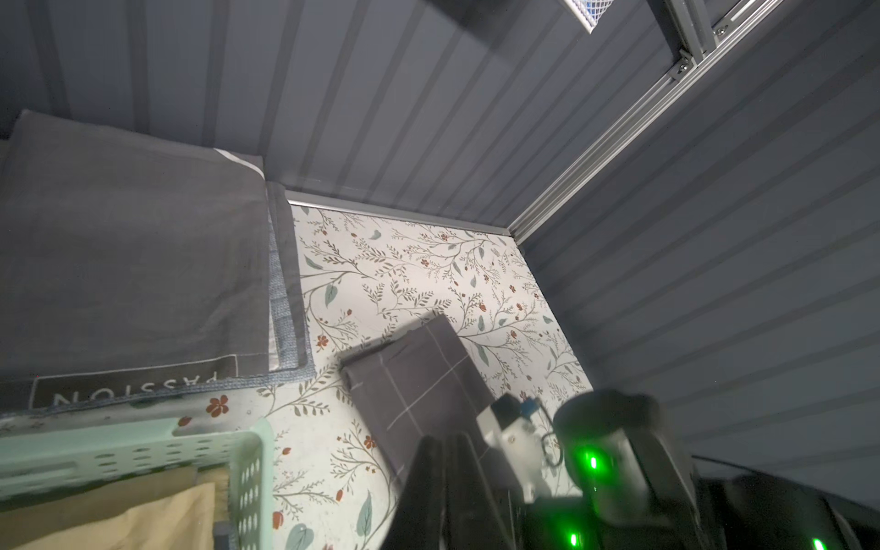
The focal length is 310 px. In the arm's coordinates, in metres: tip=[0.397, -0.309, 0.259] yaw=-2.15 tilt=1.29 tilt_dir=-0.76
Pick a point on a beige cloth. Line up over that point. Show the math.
Beige cloth: pixel (169, 524)
Spot straight below the gripper: (276, 537)
Offset right in the image ≈ -0.070 m
Offset up in the image ≈ -0.002 m
Image right, in the arm's axes = (cos(yaw), sin(yaw)) = (cos(-2.15), sin(-2.15)) = (-0.547, -0.837)
Image up, in the arm's axes = (-sin(yaw), cos(yaw)) = (0.837, -0.547)
Move = offset right × image right + offset up × image up = -0.070 × (-0.547, -0.837) + (-0.002) × (0.837, -0.547) = (0.037, 0.060) m
Target = tip + move = (0.397, -0.309) + (0.037, 0.060) = (0.434, -0.249) m
Distance to move = √(0.037² + 0.060²) = 0.070 m
Lined up before the move (within 0.02 m)? 0.070 ≥ 0.02, so no
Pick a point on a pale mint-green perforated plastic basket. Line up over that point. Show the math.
Pale mint-green perforated plastic basket: pixel (129, 440)
Spot straight below the gripper: (276, 537)
Offset right in the image ≈ -0.104 m
Offset up in the image ≈ 0.028 m
Image right, in the arm's axes = (cos(yaw), sin(yaw)) = (cos(-2.15), sin(-2.15)) = (-0.547, -0.837)
Image up, in the arm's axes = (-sin(yaw), cos(yaw)) = (0.837, -0.547)
Move = offset right × image right + offset up × image up = -0.104 × (-0.547, -0.837) + 0.028 × (0.837, -0.547) = (0.080, 0.072) m
Target = tip + move = (0.397, -0.309) + (0.080, 0.072) = (0.477, -0.237) m
Distance to move = √(0.080² + 0.072²) = 0.108 m
Lined up before the move (within 0.02 m)? 0.108 ≥ 0.02, so no
